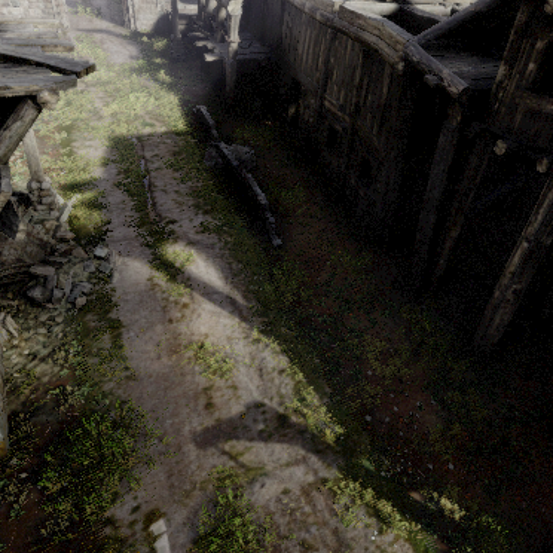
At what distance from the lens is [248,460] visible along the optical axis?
30.9 ft

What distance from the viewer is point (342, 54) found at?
1456 centimetres

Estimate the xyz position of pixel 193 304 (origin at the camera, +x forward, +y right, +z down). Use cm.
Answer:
(1222, -200, 60)

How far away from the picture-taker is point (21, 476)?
916cm

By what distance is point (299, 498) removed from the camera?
351 inches

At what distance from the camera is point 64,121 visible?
18.7m

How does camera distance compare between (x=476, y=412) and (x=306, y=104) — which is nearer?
(x=476, y=412)

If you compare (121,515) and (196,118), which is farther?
(196,118)

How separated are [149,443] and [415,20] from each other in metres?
14.0

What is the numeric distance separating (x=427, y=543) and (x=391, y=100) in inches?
400

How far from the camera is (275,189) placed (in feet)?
51.1

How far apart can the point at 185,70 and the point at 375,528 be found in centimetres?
2227

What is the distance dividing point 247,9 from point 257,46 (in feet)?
11.9

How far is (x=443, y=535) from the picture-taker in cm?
864

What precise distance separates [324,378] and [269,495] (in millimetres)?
2812

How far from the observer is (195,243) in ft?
45.7

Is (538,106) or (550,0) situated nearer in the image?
(550,0)

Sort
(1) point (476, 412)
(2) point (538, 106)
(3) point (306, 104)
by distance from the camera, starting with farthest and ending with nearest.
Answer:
(3) point (306, 104)
(1) point (476, 412)
(2) point (538, 106)

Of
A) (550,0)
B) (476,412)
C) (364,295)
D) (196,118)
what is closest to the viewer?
(550,0)

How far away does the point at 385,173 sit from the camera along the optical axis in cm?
1316

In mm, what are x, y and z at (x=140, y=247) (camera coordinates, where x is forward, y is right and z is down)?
(13670, -3754, -902)

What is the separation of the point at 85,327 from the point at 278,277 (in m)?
4.79

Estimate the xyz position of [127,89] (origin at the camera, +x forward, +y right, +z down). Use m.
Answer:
(21.23, -6.70, -8.52)
